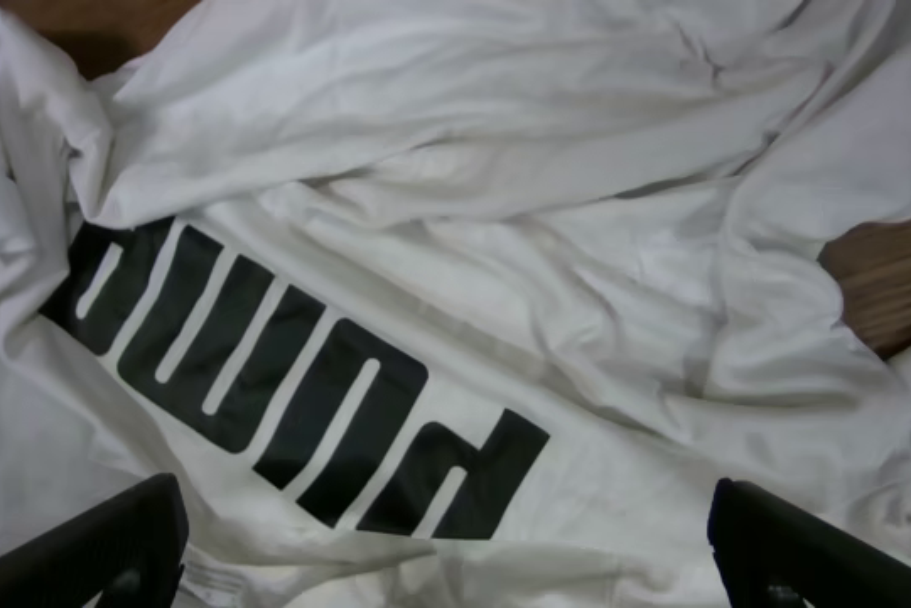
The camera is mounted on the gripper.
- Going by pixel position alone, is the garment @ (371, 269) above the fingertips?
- yes
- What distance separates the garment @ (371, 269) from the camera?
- 24.6 cm
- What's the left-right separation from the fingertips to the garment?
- 4.0 cm to the left
